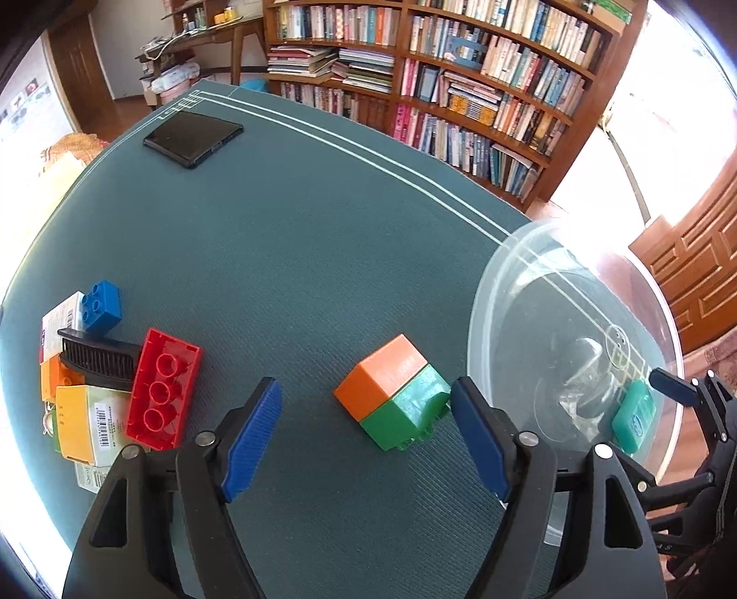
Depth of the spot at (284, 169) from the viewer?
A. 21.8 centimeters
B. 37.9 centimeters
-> A. 21.8 centimeters
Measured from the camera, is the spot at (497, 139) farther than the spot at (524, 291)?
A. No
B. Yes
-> B. Yes
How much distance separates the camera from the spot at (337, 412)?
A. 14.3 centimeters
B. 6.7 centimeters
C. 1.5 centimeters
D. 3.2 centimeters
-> A. 14.3 centimeters
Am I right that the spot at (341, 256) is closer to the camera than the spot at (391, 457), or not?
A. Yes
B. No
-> B. No
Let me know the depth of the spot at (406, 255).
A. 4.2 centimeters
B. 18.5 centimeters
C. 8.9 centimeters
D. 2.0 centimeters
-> B. 18.5 centimeters
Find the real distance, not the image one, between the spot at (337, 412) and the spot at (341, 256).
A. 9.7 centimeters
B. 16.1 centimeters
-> A. 9.7 centimeters
